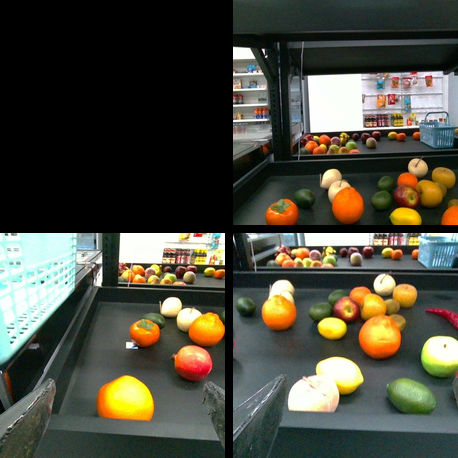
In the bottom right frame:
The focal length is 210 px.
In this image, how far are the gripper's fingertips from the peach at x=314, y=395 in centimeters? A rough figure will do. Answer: Approximately 23cm
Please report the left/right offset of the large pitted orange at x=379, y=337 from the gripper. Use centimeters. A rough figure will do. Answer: Right 5cm
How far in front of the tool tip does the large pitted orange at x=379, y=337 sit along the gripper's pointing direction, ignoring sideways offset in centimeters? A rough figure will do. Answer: Approximately 32cm
